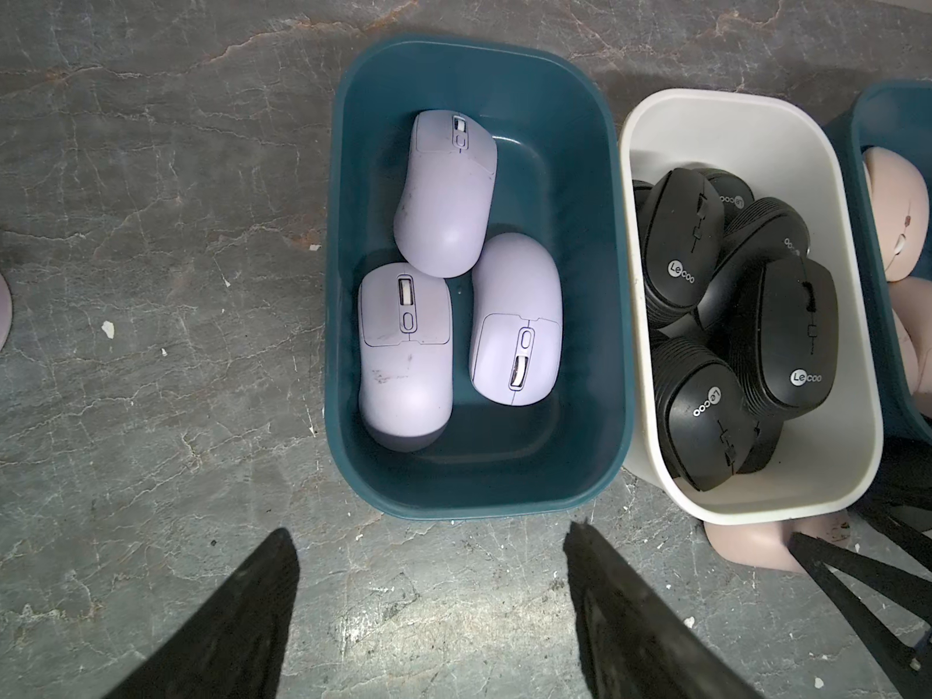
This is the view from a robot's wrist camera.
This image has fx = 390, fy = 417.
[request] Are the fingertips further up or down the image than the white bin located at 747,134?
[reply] In the image, the fingertips appear further down.
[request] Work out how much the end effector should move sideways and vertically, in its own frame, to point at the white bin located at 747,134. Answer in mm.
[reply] You'd move 222 millimetres right and 81 millimetres up.
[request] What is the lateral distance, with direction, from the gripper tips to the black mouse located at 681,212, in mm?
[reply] It comes to 154 millimetres right.
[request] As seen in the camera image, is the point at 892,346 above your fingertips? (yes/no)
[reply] Yes.
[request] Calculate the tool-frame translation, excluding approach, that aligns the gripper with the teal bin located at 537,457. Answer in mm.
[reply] Move the gripper 68 millimetres right and 95 millimetres down.
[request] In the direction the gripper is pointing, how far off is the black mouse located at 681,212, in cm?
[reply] Around 18.6 centimetres to go.
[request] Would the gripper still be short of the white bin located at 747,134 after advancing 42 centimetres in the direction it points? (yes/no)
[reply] no
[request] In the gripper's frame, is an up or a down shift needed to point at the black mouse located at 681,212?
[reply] The gripper should go up.
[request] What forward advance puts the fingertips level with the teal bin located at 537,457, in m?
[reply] Approximately 0.132 metres.
